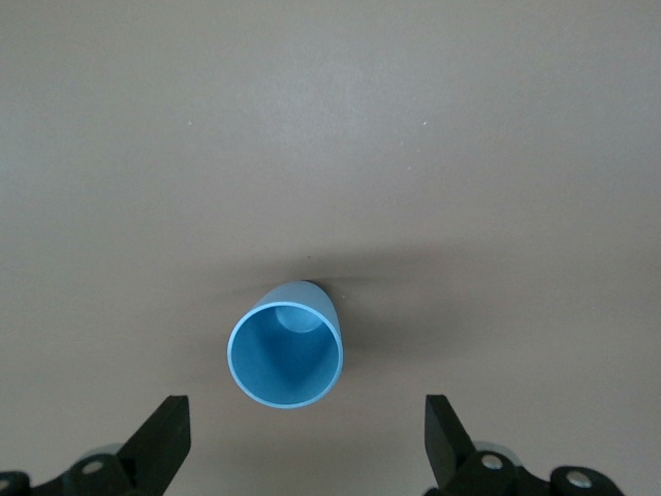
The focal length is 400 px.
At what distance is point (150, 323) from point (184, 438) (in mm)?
253

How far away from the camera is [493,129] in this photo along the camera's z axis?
12.87 inches

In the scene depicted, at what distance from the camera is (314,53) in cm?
31.6

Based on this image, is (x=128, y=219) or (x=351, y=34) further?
(x=128, y=219)

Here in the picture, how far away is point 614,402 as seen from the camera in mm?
380

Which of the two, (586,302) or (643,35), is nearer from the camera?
(643,35)

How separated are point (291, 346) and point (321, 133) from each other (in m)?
0.181

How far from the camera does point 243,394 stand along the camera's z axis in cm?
38.5

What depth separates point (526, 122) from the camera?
0.325 metres

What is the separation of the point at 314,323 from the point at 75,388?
0.245m

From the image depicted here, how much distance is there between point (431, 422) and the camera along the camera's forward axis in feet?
0.457

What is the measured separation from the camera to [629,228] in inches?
13.50

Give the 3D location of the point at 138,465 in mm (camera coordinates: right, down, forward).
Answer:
(-56, 61, 114)

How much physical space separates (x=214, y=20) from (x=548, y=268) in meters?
0.348

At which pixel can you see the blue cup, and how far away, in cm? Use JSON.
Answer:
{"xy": [284, 357], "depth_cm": 32.7}

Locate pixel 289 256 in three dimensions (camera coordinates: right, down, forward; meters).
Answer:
(-0.039, 0.004, 0.354)

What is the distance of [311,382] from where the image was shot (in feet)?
0.947

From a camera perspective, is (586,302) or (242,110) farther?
(586,302)
